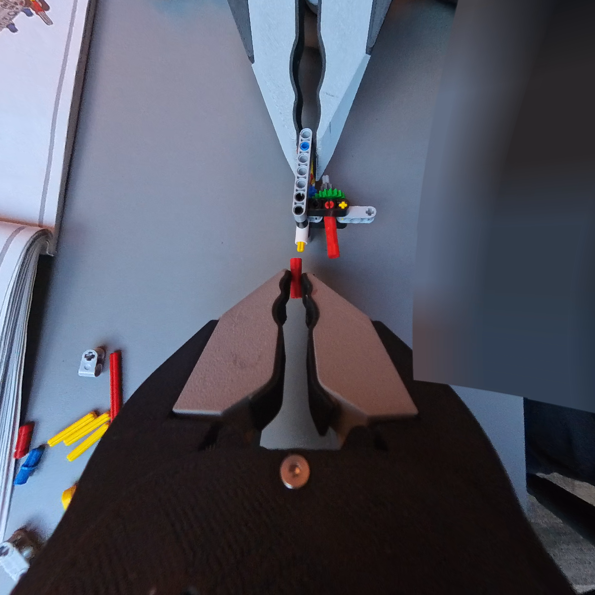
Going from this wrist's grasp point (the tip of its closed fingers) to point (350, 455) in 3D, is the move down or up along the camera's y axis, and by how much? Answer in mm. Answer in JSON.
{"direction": "down", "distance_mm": 48}

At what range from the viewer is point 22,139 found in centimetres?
14.9

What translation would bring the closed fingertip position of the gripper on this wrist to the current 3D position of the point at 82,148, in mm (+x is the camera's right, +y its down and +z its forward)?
(-138, -80, 8)

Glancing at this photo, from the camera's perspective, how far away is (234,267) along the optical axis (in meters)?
0.166

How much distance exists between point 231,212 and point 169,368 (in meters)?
0.125

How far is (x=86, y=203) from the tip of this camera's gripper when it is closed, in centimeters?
13.8

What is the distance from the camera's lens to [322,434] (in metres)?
0.152

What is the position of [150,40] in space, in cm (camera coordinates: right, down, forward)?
(-10.5, -18.4, 17.8)

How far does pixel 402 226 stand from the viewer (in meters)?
0.194

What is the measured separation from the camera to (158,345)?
0.496ft

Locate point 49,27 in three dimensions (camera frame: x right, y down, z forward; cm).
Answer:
(-16.1, -17.5, 16.2)

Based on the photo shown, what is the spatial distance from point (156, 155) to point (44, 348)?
136mm

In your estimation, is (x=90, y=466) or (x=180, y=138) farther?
(x=180, y=138)

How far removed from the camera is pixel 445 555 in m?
0.040

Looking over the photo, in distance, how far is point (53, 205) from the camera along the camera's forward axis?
148 mm

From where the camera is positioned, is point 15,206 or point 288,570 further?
point 15,206

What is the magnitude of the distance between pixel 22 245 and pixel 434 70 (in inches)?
13.01

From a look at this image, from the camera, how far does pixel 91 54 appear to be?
17.0 centimetres

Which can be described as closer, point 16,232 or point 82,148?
point 16,232

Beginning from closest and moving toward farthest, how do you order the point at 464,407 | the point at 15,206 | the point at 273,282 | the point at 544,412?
the point at 464,407 < the point at 273,282 < the point at 15,206 < the point at 544,412

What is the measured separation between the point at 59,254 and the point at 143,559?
17.4cm

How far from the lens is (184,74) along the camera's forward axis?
0.588 feet

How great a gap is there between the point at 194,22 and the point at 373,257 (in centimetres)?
22.0

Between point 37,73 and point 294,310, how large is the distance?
0.219 meters

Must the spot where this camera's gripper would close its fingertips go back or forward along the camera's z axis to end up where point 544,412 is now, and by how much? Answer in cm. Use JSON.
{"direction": "forward", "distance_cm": 9.5}

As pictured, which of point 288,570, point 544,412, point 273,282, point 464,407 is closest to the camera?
point 288,570

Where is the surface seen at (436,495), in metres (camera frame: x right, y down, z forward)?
(0.026, 0.037, 0.047)
